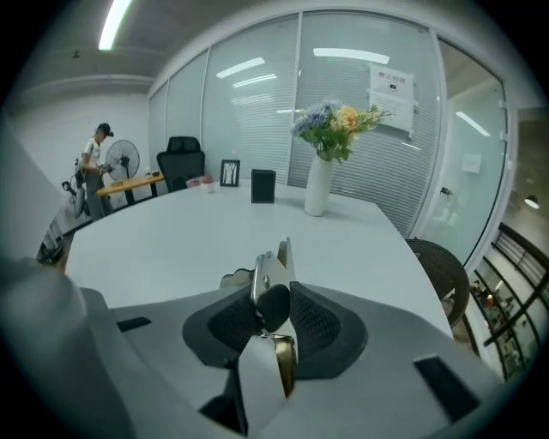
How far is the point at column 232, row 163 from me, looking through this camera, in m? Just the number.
0.686
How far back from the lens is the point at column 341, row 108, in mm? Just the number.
222
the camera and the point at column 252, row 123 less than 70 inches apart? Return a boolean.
true
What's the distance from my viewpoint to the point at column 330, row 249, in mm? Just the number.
257
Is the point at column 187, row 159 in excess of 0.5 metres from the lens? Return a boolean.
true
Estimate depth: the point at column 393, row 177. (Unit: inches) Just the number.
26.9
